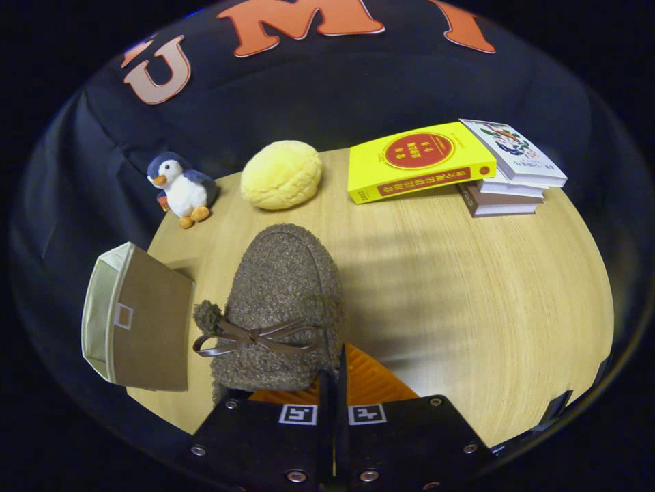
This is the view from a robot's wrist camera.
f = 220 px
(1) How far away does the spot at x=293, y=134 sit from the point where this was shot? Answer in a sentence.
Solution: The camera sees the spot at x=293, y=134 at a depth of 58.5 centimeters.
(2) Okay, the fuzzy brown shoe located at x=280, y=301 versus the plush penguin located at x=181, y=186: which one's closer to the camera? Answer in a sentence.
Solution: For the fuzzy brown shoe located at x=280, y=301 versus the plush penguin located at x=181, y=186, closer to the camera is the fuzzy brown shoe.
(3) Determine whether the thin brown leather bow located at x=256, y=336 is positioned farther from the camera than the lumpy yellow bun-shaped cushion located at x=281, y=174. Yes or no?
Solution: no
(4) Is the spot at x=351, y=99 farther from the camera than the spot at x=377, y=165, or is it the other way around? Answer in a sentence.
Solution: Comparing how far the spot at x=351, y=99 and the spot at x=377, y=165 are from the camera, the farther is the spot at x=351, y=99.
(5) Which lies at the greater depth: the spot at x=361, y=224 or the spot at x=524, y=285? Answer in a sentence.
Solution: When the spot at x=361, y=224 and the spot at x=524, y=285 are compared by camera distance, the farther is the spot at x=361, y=224.
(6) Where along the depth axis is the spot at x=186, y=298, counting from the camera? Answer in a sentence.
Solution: In this image, the depth of the spot at x=186, y=298 is roughly 36.8 centimeters.
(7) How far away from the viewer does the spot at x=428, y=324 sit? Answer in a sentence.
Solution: Relative to the camera, the spot at x=428, y=324 sits at a depth of 25.1 centimeters.
